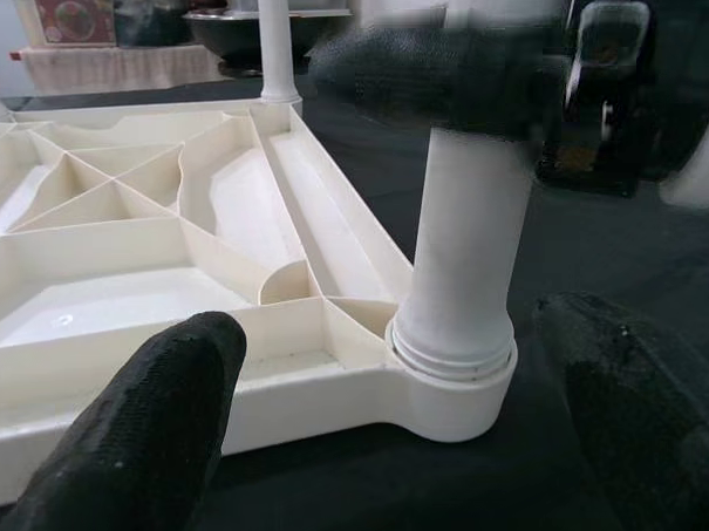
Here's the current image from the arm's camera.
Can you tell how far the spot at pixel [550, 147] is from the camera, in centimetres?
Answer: roughly 12.4 centimetres
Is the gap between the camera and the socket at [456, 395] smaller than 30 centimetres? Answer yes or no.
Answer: yes
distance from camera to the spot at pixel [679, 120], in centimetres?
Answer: roughly 10.6 centimetres
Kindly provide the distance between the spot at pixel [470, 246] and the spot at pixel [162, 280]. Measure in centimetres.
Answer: roughly 17.6 centimetres
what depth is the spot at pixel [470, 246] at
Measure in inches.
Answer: roughly 6.3 inches
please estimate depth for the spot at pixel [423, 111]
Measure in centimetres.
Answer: roughly 12.4 centimetres
